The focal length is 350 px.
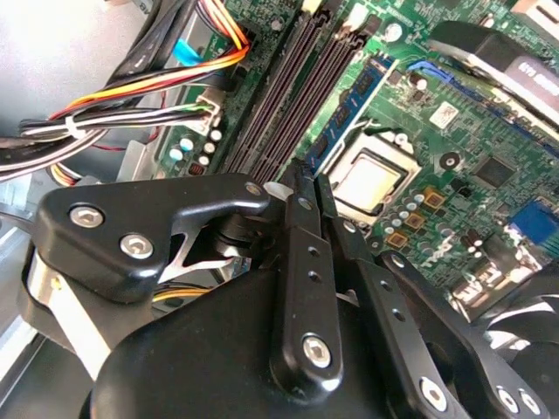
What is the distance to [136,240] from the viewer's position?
0.249 feet

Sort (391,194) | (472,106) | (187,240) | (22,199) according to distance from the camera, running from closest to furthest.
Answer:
(187,240) → (22,199) → (472,106) → (391,194)

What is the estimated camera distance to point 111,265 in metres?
0.068

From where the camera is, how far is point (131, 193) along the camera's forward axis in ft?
0.288

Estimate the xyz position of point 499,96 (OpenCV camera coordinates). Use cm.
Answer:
(7.7, -3.8, 11.9)

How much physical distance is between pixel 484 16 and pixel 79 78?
0.221 meters

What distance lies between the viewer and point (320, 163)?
16.7 cm

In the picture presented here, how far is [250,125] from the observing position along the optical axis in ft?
0.632

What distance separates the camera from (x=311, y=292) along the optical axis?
80mm

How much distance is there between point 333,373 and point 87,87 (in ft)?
0.703

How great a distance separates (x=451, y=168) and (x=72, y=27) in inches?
9.23

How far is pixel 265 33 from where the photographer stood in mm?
173

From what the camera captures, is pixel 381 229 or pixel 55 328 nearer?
pixel 55 328

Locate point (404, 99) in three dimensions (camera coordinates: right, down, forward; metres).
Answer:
(0.070, -0.059, 0.192)

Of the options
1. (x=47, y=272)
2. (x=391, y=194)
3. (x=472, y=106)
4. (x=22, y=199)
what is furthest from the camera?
(x=391, y=194)

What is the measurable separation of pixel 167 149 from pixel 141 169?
0.031m

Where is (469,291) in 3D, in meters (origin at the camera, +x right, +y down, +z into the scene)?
(0.147, 0.065, 0.264)

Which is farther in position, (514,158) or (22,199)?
(514,158)

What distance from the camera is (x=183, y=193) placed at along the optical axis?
3.88 inches

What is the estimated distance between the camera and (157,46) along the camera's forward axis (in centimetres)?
13.2

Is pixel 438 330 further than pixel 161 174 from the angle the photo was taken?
No

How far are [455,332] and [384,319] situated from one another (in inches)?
1.17
